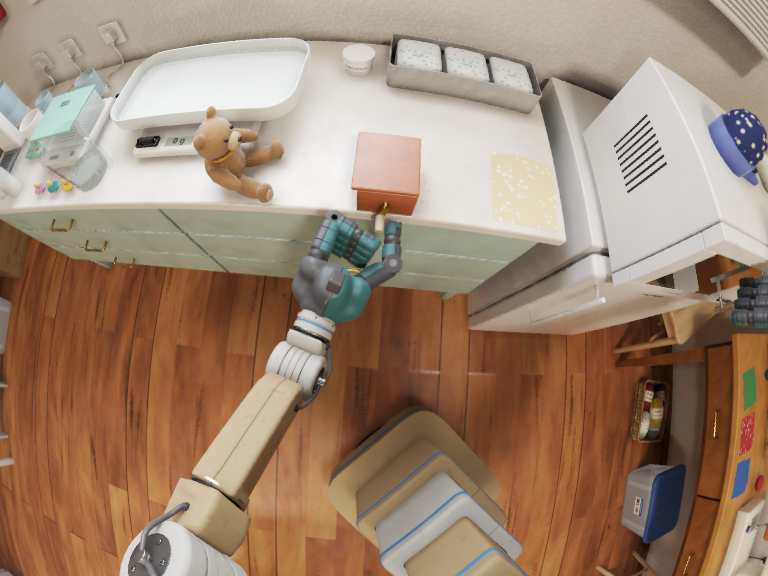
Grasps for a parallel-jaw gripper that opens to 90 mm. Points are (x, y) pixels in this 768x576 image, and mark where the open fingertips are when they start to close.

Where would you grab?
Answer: [[339, 62], [377, 63]]

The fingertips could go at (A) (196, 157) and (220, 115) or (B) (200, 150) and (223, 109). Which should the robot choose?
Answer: A

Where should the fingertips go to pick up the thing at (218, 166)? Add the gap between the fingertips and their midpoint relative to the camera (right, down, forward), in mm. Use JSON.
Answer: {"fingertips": [[198, 158], [220, 115]], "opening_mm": 90, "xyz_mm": [-281, -246, 452]}

